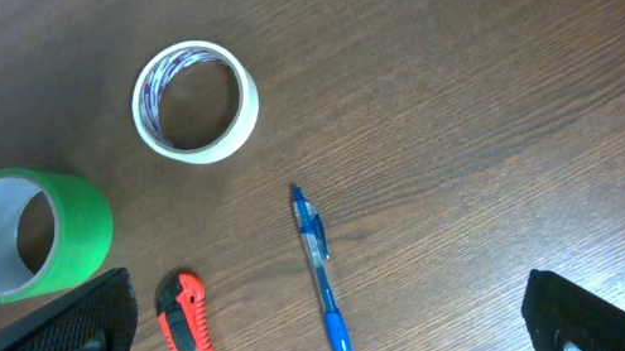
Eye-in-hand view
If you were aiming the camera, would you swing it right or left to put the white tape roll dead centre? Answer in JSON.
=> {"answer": "left"}
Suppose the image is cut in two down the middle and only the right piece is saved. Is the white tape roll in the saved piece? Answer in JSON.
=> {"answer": "no"}
